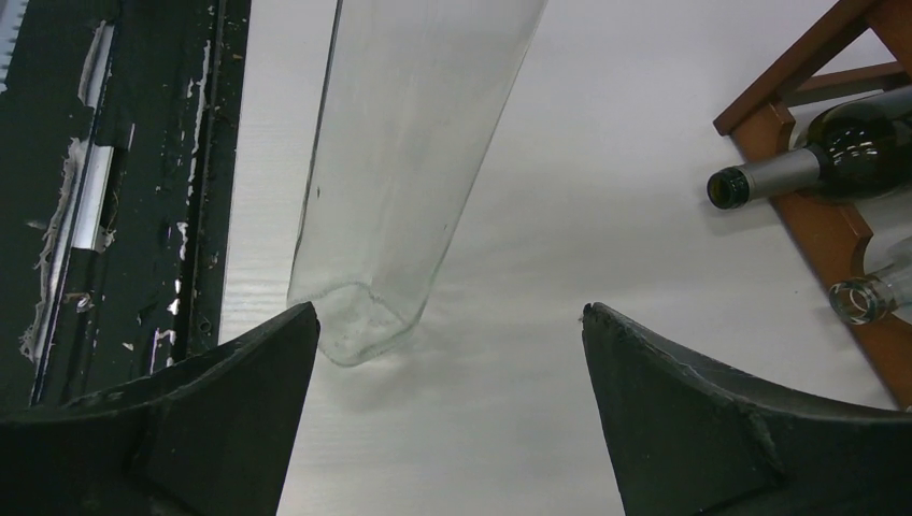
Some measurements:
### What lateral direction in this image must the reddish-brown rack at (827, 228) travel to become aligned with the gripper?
left

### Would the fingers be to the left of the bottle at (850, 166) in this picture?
yes

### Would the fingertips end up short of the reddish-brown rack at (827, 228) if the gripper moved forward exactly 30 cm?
no

